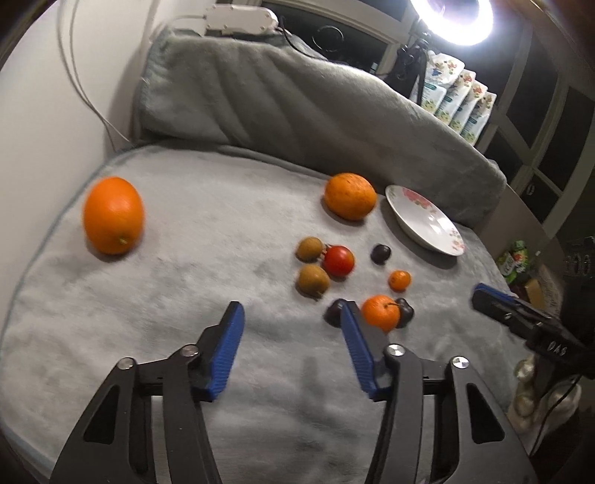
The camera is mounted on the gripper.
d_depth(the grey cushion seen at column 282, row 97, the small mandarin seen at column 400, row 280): 4.7 centimeters
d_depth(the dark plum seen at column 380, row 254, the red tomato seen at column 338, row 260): 4.2 centimeters
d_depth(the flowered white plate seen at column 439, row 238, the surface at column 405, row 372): 30.1 centimeters
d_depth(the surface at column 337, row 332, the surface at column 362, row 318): 8.2 centimeters
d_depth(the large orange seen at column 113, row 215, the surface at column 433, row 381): 7.9 centimeters
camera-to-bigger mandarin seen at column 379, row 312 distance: 17.7 centimeters
